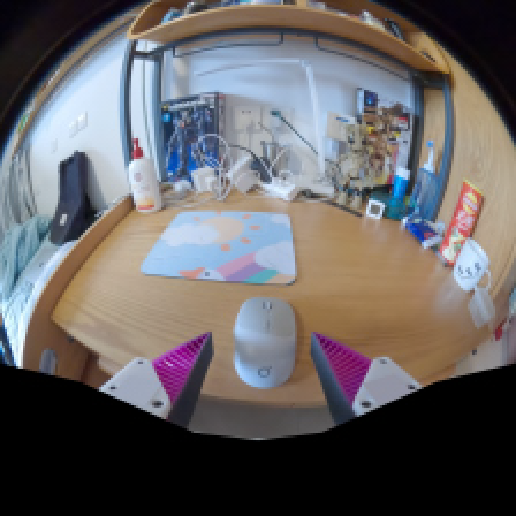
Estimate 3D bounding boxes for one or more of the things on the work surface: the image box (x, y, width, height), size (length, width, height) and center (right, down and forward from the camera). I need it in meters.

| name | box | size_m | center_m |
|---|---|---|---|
| white computer mouse | [235, 297, 62, 92] | [0.100, 0.059, 0.038] | [0.008, 0.087, 0.199] |

